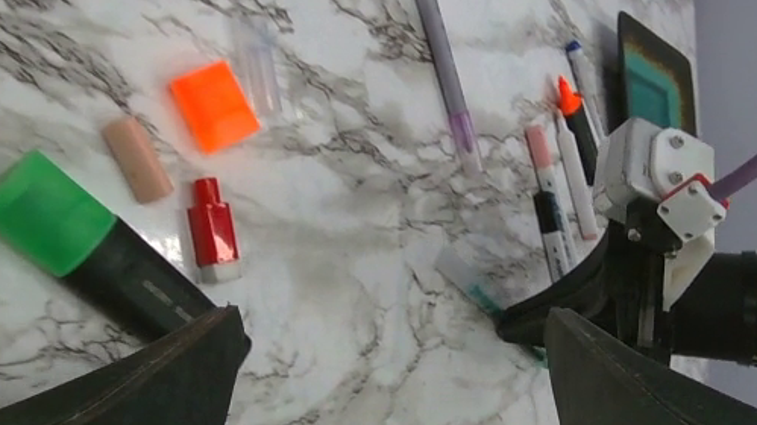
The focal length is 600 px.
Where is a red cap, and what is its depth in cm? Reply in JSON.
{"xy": [210, 217], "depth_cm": 22.9}
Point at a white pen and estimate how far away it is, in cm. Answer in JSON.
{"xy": [581, 193], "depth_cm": 48.7}
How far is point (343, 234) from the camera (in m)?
0.29
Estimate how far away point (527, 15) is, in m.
0.45
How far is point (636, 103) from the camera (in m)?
0.59
